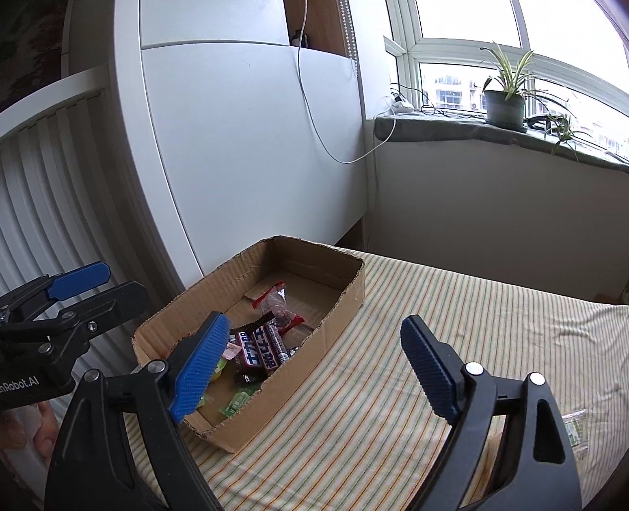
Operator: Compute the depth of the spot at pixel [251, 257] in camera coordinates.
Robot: Roughly 360 mm
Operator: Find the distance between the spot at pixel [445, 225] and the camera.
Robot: Roughly 701 mm
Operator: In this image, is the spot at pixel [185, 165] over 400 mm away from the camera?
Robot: Nope
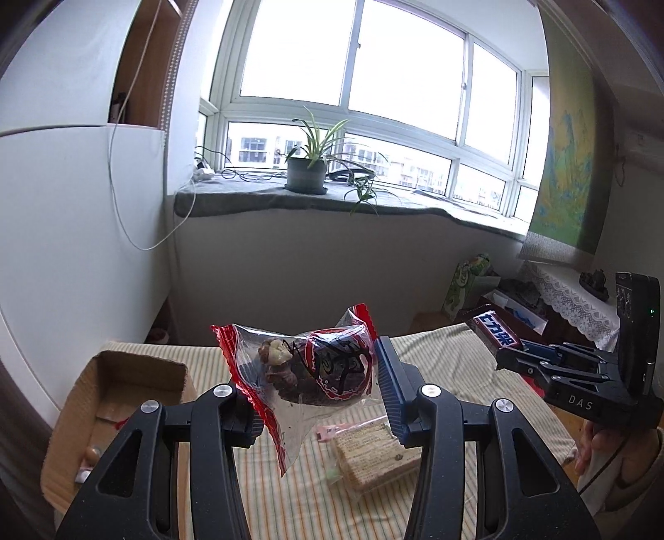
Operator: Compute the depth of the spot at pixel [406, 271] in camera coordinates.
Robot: Roughly 932 mm
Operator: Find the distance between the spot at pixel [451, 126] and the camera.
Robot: Roughly 1451 mm
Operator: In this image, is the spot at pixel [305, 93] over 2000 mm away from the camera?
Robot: Nope
